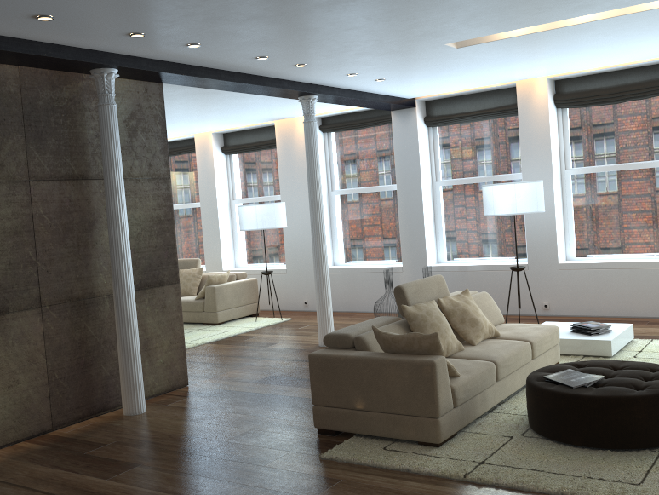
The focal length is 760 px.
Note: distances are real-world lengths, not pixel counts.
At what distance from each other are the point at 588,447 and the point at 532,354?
5.56ft

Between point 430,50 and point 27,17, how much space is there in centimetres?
368

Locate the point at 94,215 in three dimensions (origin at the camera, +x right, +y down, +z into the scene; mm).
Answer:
(-2005, -269, 6407)

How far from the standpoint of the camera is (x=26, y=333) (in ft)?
19.1

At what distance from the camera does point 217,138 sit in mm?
12758

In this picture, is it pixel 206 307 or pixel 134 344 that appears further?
pixel 206 307

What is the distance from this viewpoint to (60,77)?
616 cm

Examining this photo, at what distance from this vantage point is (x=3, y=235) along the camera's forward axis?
5690 millimetres

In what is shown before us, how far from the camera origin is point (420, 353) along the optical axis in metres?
5.04

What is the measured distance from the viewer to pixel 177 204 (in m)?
13.7

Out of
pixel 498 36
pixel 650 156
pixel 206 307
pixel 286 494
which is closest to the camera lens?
pixel 286 494

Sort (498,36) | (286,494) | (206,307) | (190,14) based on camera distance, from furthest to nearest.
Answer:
(206,307) > (498,36) > (190,14) > (286,494)

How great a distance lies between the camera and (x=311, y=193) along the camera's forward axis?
28.5 ft

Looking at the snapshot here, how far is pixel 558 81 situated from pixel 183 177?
22.5ft

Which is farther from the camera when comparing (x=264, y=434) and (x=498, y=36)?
(x=498, y=36)

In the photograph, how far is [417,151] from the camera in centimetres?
1055

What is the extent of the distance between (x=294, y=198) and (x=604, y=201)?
460cm

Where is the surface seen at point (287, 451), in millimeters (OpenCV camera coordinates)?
(-285, 1371, 5096)

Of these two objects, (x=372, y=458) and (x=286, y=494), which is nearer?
(x=286, y=494)

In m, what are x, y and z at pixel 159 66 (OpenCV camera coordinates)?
(-1.47, -1.57, 6.50)

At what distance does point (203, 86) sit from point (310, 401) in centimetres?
326

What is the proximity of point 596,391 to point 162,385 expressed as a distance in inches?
155

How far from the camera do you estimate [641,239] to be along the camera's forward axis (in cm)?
935
